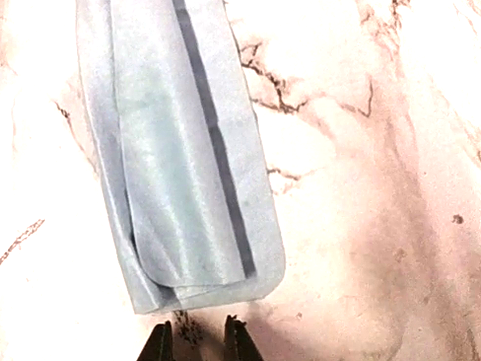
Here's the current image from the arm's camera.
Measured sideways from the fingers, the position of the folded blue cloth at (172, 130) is 0.8 centimeters left.
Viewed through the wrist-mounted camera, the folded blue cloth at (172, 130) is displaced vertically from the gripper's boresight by 5.1 centimeters up.
